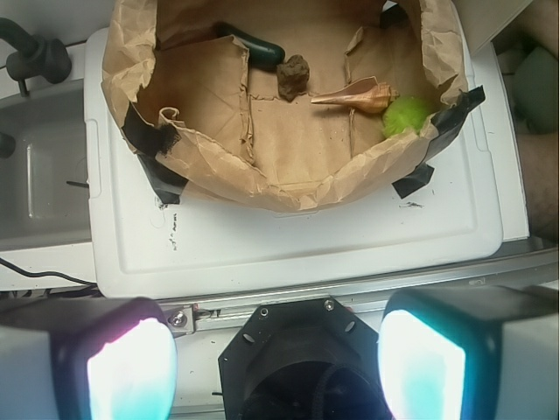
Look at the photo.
Input: what depth is pixel (405, 272) at
Output: About 11.0 inches.
Input: From the camera, how far is the rock located at (293, 76)?
Output: About 10.6 inches.
Input: What is the distance between the camera and pixel (465, 245)?
Output: About 10.8 inches.
Input: I want to know how far pixel (468, 24) is from the camera.
Output: About 10.9 inches.
